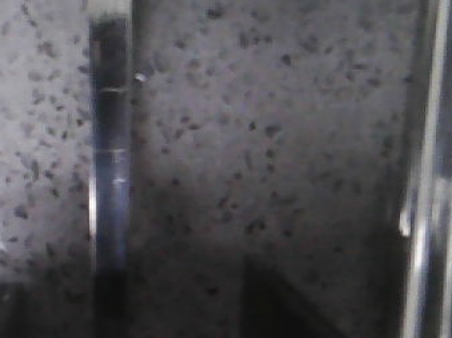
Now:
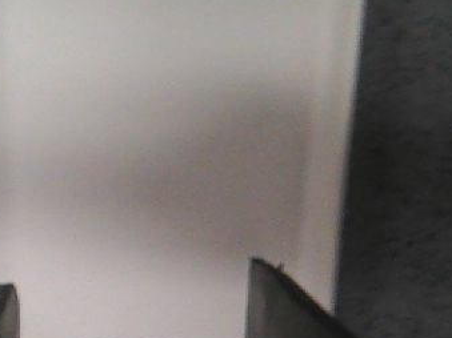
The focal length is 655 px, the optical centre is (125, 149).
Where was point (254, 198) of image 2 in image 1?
out of view
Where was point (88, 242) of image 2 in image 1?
out of view
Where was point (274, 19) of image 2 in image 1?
out of view
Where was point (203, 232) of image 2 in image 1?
out of view
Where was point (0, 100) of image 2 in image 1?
out of view
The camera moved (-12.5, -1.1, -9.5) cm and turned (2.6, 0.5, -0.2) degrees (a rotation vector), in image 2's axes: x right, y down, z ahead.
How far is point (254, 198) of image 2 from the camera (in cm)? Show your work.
In image 1: out of view, so can't triangulate
Depth by eye: about 21.6 cm
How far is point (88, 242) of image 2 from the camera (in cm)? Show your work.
In image 1: out of view, so can't triangulate
Depth by eye: about 21.6 cm
